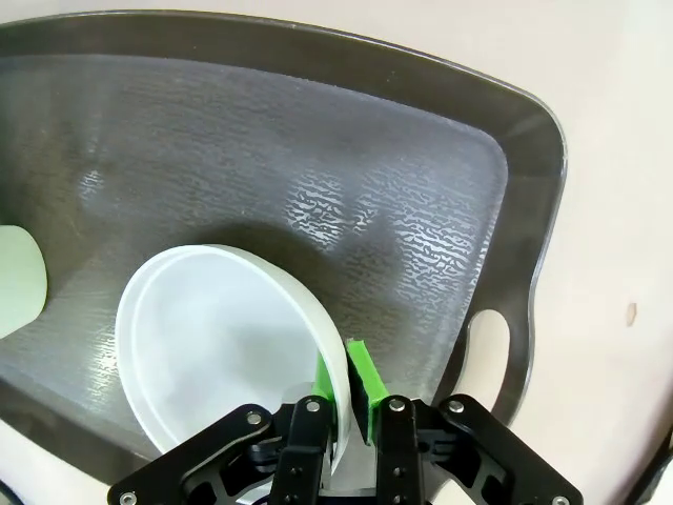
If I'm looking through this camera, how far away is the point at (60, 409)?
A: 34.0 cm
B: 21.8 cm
B
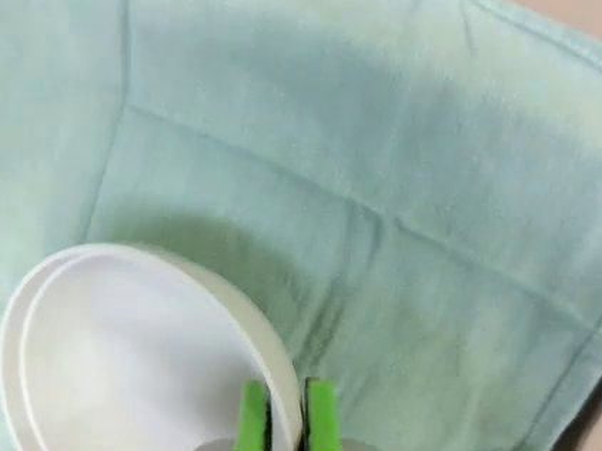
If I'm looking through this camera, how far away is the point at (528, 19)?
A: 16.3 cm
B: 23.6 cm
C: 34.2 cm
A
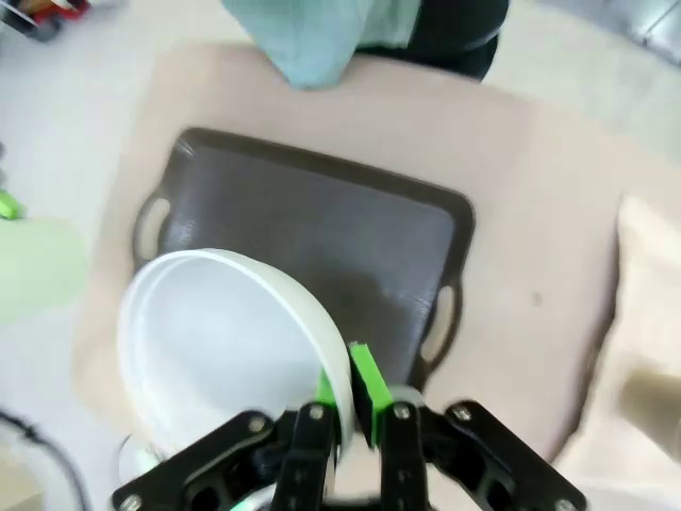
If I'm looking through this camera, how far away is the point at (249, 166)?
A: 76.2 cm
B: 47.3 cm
B
